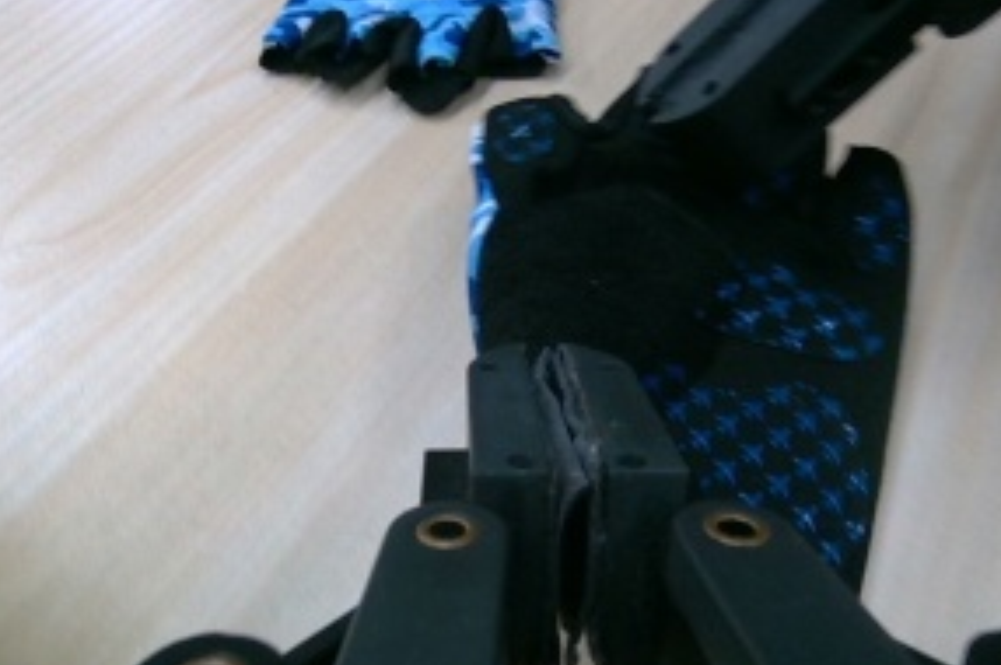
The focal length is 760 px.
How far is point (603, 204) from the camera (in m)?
0.14
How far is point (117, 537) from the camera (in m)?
0.16
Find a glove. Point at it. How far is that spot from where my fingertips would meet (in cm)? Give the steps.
Where the fingertips would meet: at (547, 404), depth ≈ 11.4 cm
Glove: at (425, 1), depth ≈ 23.3 cm
Forward = object depth - fingertip depth = 23.3 - 11.4 = 11.9 cm
Right of the fingertips ≈ -2.7 cm
Down from the fingertips ≈ -11.6 cm
Total distance = √(forward² + right² + down²) = √(11.9² + (-2.7)² + (-11.6)²) = 16.8 cm
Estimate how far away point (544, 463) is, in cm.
7.8
